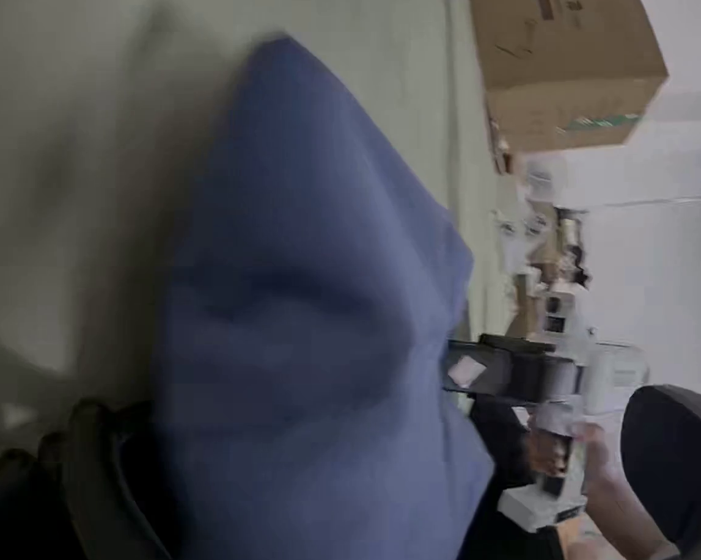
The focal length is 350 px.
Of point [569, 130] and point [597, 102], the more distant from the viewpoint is point [569, 130].
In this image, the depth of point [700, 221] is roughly 68.2 inches.
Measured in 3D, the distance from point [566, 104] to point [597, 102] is 3.5 inches.
